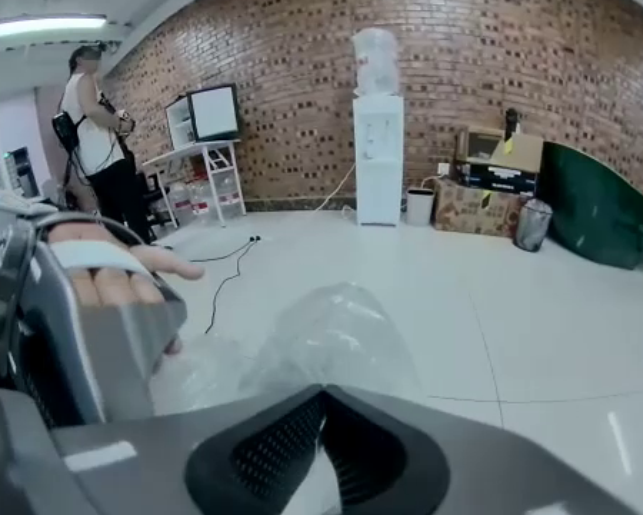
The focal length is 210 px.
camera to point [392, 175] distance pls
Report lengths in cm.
about 132.4 cm
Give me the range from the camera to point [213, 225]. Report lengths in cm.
about 196.9 cm
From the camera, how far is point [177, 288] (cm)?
about 103.9 cm
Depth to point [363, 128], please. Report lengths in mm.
about 1230 mm
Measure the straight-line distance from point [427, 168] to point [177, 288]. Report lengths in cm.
about 190.9 cm
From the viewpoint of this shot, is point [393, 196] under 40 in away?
no
